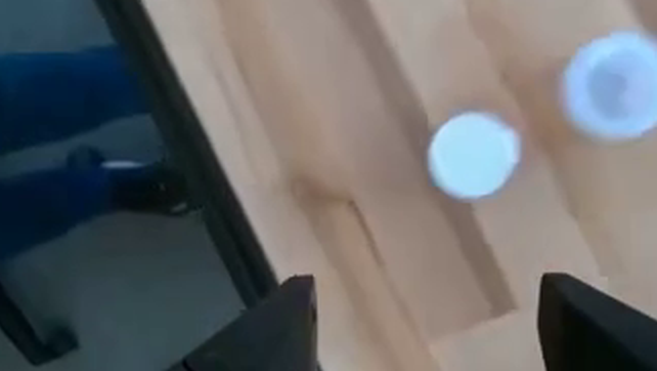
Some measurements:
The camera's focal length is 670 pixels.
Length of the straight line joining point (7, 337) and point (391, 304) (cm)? 134 cm.
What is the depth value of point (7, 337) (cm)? 141 cm.
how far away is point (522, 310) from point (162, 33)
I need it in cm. 20 cm.
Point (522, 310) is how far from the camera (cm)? 27 cm.
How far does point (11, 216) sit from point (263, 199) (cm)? 81 cm.
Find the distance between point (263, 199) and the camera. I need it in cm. 30 cm.
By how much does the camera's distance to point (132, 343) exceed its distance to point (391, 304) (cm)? 103 cm.
